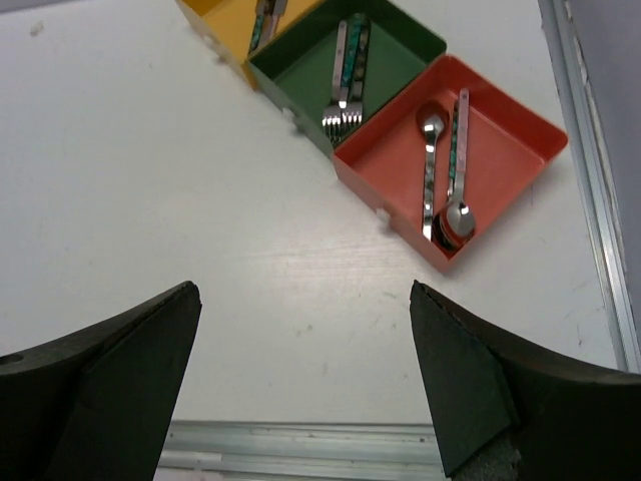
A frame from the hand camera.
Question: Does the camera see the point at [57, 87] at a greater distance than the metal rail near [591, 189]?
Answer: Yes.

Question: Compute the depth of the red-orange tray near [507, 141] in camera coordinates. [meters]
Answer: ~0.487 m.

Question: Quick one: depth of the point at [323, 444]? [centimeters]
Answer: ~43.6 cm.

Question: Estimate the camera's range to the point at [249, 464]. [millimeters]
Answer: ~444 mm.

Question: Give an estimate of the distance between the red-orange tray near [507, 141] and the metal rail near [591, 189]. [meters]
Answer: ~0.113 m.

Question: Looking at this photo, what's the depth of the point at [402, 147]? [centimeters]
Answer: ~51.0 cm.

